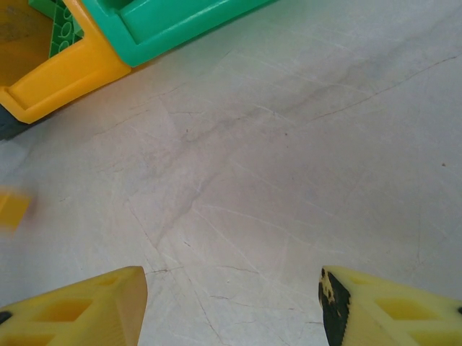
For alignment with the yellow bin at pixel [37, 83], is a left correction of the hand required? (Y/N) Y.
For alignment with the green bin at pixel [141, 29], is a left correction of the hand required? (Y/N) Y.
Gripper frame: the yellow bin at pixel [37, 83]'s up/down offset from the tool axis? Up: 4.2 centimetres.
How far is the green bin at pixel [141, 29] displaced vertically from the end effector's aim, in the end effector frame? Up: 7.6 centimetres.
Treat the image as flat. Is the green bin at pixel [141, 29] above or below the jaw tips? Above.
